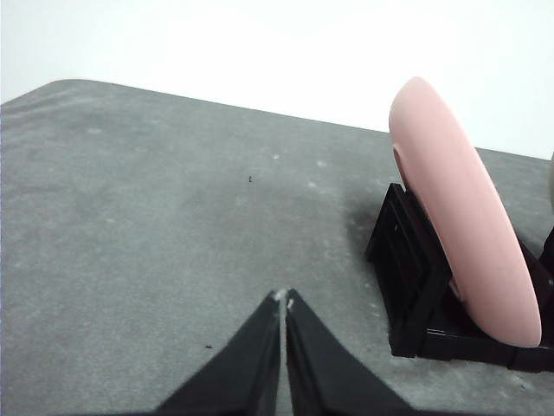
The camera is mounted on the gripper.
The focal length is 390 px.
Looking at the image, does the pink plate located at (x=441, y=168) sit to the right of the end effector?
Yes.

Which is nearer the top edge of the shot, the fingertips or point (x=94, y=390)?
The fingertips.

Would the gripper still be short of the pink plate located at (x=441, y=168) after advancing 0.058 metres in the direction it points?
Yes.

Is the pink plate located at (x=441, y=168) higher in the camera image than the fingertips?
Yes.

